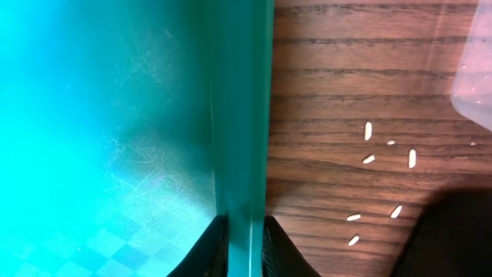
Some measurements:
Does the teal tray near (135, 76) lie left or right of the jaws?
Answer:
left
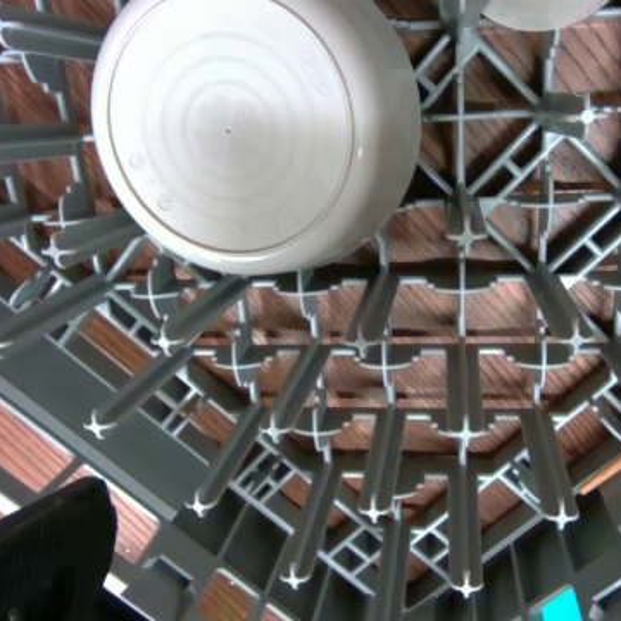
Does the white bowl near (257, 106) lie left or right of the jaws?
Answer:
left
